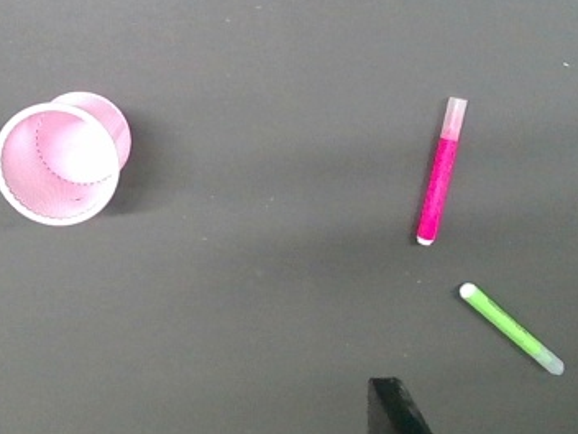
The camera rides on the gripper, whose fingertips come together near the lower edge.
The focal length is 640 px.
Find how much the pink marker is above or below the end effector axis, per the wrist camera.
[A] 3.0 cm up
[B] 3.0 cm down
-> A
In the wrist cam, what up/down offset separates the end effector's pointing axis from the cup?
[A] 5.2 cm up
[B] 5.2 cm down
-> A
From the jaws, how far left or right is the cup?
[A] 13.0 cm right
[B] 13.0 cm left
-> B
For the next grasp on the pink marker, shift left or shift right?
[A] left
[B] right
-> B
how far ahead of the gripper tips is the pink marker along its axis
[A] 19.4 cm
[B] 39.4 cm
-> B
